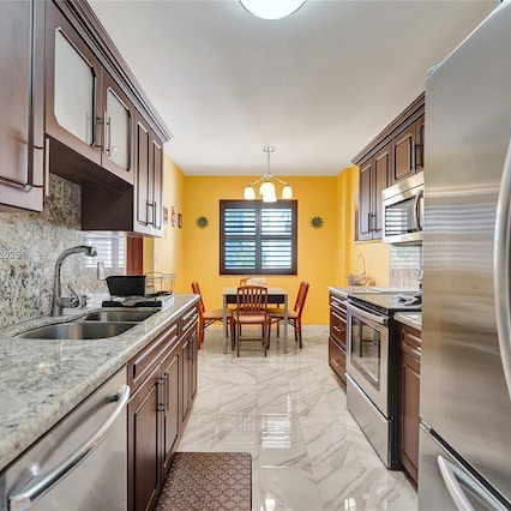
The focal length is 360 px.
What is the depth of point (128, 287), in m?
2.45
